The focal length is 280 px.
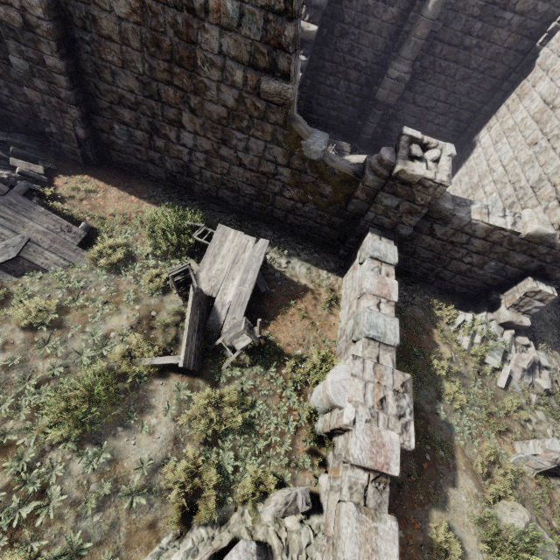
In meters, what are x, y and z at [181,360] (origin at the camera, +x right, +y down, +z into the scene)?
(-1.88, 1.53, 5.35)

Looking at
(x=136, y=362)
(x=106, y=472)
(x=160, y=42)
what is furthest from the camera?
(x=160, y=42)

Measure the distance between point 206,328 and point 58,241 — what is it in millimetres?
3928

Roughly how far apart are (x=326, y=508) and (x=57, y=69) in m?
10.7

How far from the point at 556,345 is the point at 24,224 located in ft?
52.1

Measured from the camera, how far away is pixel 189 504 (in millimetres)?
4535

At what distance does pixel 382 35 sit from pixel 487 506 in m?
16.3

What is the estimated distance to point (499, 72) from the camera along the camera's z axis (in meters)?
11.9

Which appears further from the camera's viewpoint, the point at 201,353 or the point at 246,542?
the point at 201,353

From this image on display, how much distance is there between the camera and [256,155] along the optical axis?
7.43 metres

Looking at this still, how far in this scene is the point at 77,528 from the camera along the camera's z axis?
4.05 m

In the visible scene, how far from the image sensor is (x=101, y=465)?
4.53 m

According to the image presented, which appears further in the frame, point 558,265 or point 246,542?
point 558,265

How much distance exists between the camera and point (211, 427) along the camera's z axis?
17.0ft

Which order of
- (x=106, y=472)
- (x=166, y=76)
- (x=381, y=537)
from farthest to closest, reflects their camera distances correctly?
(x=166, y=76) → (x=106, y=472) → (x=381, y=537)

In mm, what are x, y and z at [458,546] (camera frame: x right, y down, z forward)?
(3243, 4828, 5074)

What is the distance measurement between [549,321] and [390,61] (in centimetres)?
1241

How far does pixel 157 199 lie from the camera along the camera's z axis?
8.54 m

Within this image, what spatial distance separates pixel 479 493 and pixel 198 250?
8.47 meters

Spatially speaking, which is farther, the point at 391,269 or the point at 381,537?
the point at 391,269

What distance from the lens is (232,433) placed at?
526cm

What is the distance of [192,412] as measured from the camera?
5262 millimetres

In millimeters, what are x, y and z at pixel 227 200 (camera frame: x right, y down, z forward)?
(-1649, -2508, 8867)
